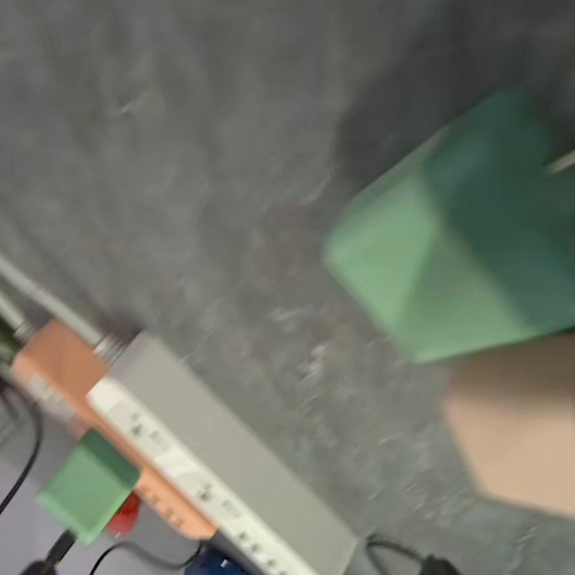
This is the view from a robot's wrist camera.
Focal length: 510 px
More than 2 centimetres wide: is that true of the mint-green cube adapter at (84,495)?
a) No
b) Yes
b

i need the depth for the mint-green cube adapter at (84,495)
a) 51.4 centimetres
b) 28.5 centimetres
b

